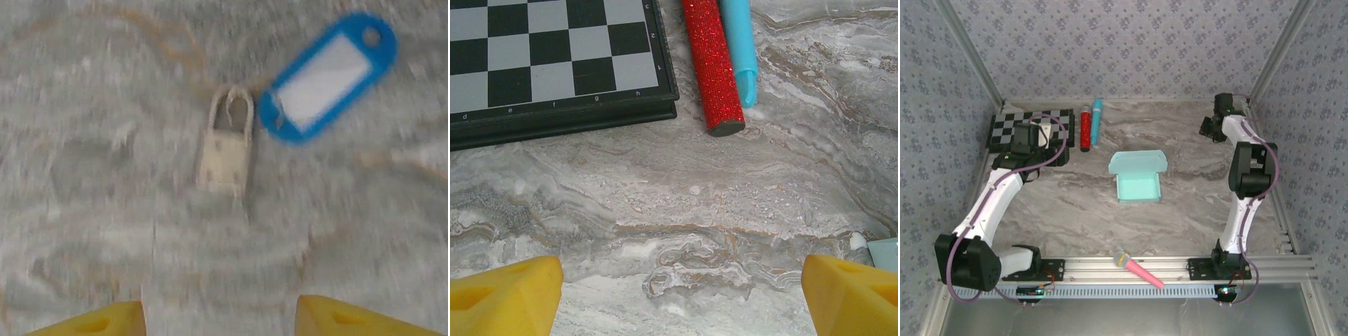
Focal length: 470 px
Depth reading at the blue key tag at (328, 79)? Tell me briefly.
I'd estimate 14.3 cm.
Checking: how far is the point at (365, 73) from my camera right now? Tell me briefly.
The camera is 14.2 cm from the point at (365, 73).
Not the pixel distance, the real one: how far is the blue key tag at (328, 79) from the small padlock at (226, 145)? Tell me briefly.
Somewhere around 3.8 cm.
